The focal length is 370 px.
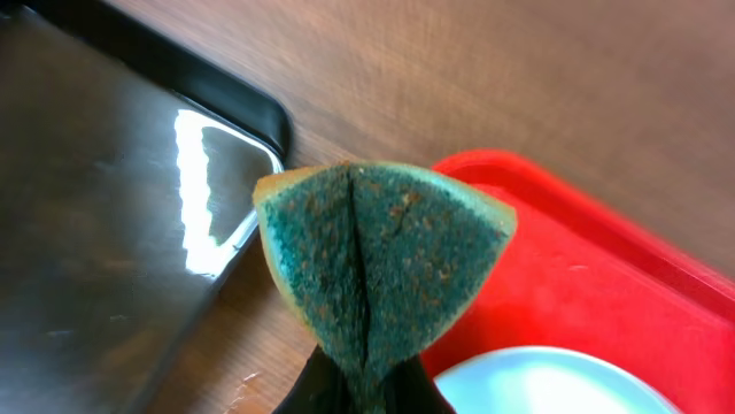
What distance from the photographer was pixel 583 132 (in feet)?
0.724

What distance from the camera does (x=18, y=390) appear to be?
0.492 feet

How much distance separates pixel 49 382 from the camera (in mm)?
152

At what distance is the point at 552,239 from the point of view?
0.199 metres

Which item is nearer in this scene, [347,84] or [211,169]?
[211,169]

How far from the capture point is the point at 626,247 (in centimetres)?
19.7

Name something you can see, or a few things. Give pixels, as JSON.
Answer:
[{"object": "folded sponge", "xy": [385, 259]}]

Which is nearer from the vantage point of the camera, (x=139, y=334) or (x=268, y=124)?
(x=139, y=334)

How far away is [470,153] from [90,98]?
0.625 feet

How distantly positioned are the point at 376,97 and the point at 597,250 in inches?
5.79

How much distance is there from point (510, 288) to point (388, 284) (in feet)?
0.450

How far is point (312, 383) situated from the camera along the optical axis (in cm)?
6.3

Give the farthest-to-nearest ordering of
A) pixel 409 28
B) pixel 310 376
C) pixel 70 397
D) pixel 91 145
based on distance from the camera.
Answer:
1. pixel 409 28
2. pixel 91 145
3. pixel 70 397
4. pixel 310 376

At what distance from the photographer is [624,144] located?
0.731 ft

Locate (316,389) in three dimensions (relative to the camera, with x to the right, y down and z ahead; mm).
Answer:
(-9, 30, 61)

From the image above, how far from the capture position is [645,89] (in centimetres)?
23.5

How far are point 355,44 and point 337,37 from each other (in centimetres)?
1.1

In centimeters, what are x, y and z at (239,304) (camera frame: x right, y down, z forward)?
(-6.0, 4.5, 17.2)
